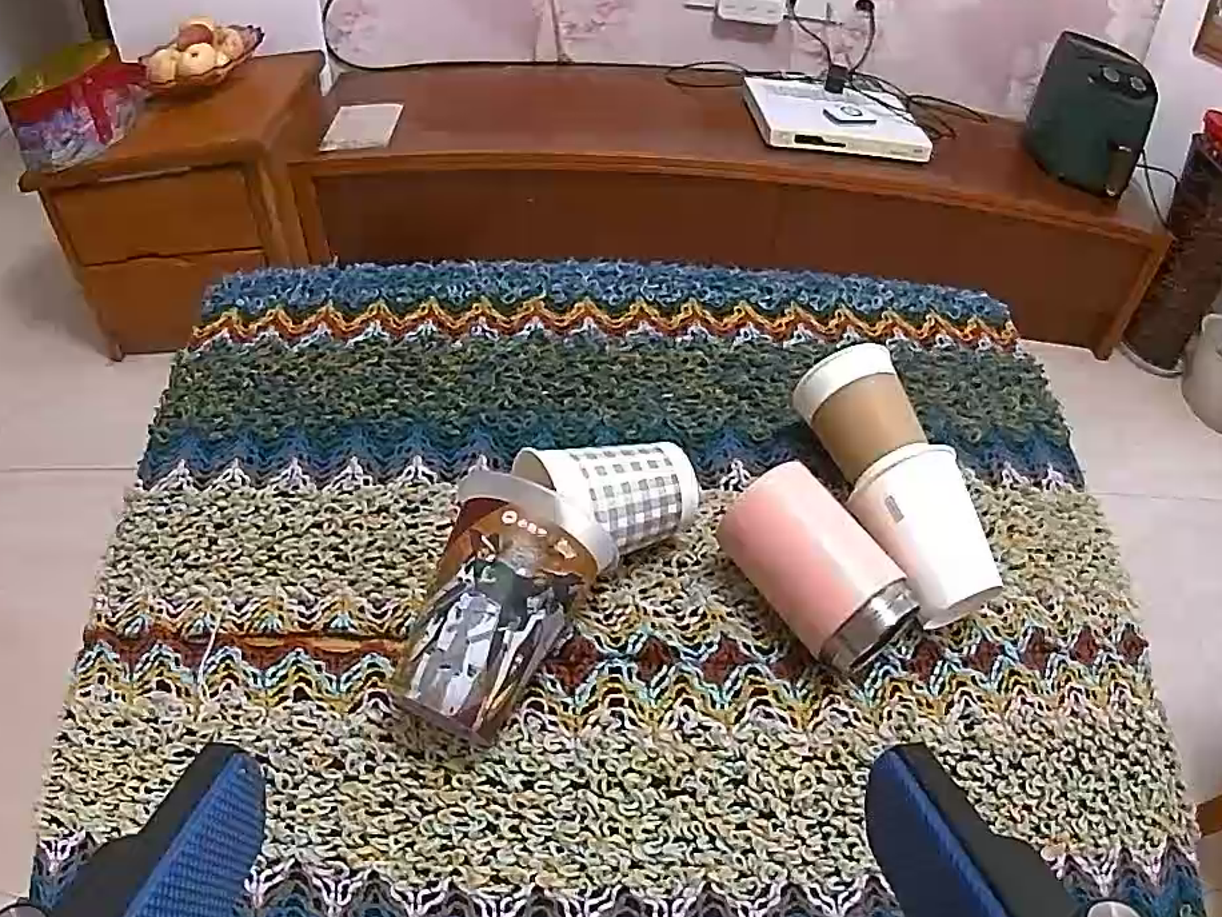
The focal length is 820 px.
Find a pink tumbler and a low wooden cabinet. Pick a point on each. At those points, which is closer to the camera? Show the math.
Pink tumbler: pixel (806, 557), depth ~ 40.2 cm
Low wooden cabinet: pixel (687, 170), depth ~ 127.7 cm
Depths: 40.2 < 127.7
Closer to the camera: pink tumbler
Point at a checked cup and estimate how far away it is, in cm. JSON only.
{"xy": [622, 491], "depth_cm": 41.6}
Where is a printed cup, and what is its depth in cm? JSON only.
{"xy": [488, 625], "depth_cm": 37.0}
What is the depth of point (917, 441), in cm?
45.0
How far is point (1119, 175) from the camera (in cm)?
125.8
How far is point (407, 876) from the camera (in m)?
0.362
